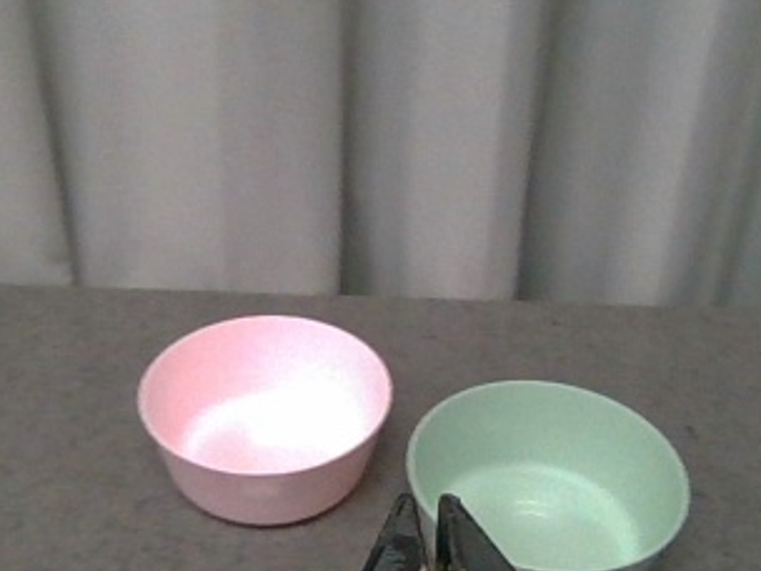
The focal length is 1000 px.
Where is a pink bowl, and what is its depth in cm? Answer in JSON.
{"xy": [264, 409], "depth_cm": 52.9}
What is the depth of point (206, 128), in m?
0.58
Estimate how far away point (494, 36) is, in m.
0.54
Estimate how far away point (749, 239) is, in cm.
64.9
